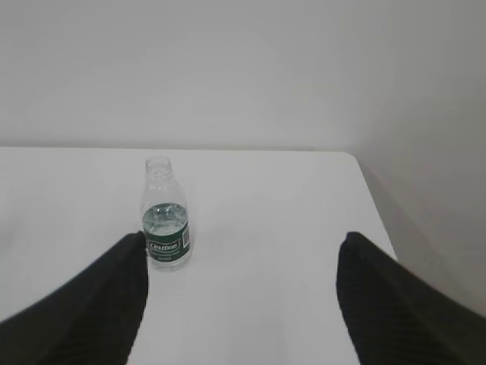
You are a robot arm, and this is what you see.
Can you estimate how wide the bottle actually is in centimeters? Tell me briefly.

About 5.5 cm, judging by the image.

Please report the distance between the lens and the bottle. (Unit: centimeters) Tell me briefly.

It's 44.7 cm away.

